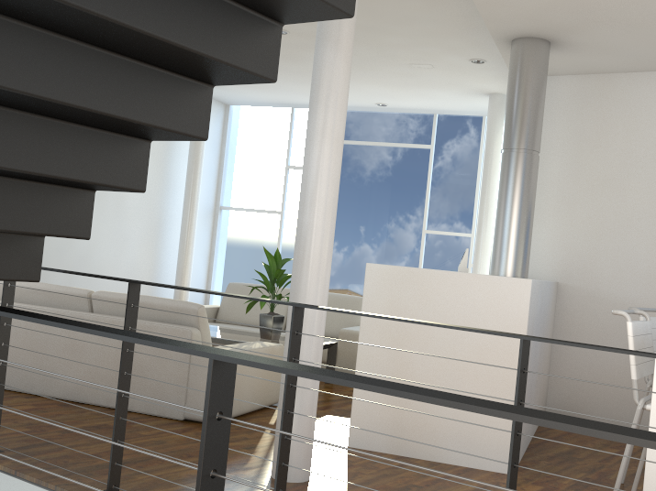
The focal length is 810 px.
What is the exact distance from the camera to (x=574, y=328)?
512 cm

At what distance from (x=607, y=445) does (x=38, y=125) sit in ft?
11.0

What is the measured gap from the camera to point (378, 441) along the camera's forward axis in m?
3.65

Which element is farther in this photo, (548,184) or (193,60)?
(548,184)

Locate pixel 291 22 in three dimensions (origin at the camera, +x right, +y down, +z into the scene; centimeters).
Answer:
(-10, -62, 228)

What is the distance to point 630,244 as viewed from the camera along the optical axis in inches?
195

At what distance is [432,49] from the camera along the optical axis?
227 inches

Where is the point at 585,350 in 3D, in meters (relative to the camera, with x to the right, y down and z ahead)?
(1.63, 0.66, 5.07)

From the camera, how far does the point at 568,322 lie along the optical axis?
203 inches

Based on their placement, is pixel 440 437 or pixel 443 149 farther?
pixel 443 149

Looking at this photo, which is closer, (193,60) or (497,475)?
(193,60)

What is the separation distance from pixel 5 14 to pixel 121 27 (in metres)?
0.26

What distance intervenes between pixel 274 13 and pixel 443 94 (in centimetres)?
519

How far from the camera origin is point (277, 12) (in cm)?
220

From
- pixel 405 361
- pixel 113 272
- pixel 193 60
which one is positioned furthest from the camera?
pixel 113 272

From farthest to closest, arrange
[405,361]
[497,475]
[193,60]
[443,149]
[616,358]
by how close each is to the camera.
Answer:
[443,149], [616,358], [405,361], [497,475], [193,60]

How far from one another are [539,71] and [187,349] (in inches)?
153

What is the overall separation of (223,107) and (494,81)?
3.43 m

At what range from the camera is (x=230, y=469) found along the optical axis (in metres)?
3.14

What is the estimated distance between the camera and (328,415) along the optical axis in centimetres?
440

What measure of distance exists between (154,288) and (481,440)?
5.01m

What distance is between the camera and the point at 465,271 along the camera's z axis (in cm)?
503

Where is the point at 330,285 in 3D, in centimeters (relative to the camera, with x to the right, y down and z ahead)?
(3, 42, 847)
